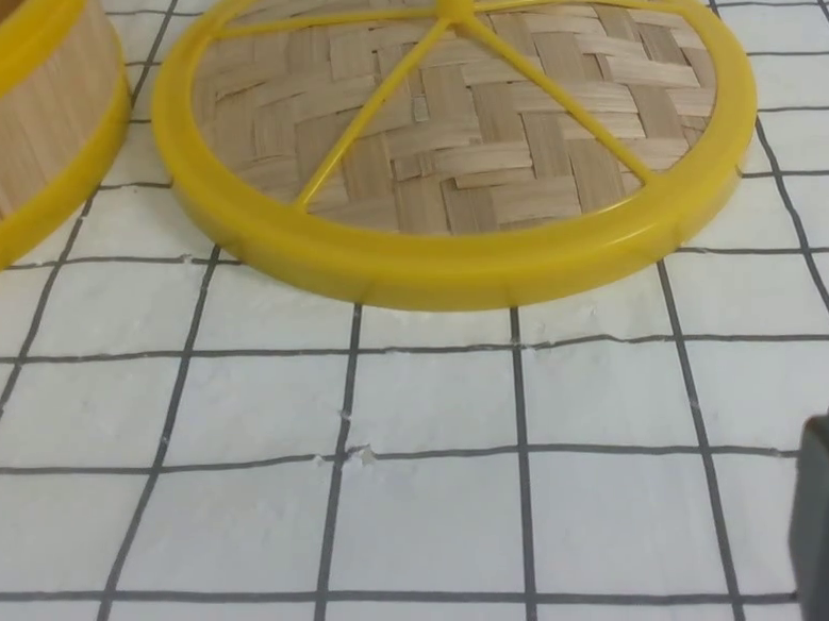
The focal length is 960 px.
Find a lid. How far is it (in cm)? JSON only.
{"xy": [454, 85], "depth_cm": 33.9}
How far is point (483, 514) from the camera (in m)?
0.251
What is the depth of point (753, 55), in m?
0.403
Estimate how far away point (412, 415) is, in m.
0.275
